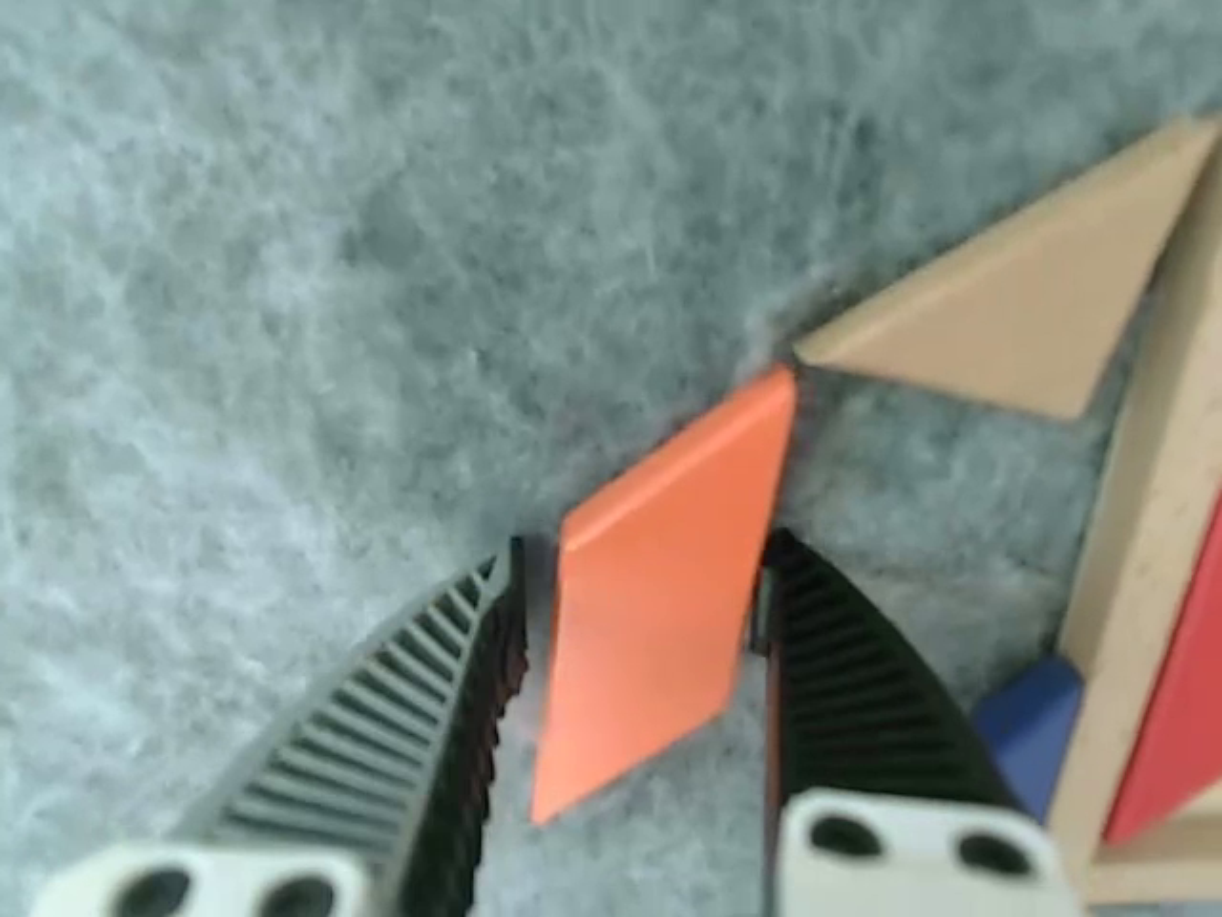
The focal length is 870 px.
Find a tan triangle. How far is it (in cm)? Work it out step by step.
Location: (993, 316)
Edge pixels: (1001, 222), (1095, 384)
Apparent size = √((1095 − 1001)² + (384 − 222)²) = 187 px
Physical size ≈ 2.1 cm
Depth = focal length × physical size ÷ apparent size = 870 × 2.1 ÷ 187 = 9.8 cm
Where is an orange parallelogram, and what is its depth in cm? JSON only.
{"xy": [669, 516], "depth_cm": 9.7}
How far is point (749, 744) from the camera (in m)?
0.125
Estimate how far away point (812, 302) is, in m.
0.096
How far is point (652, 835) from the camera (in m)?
0.135
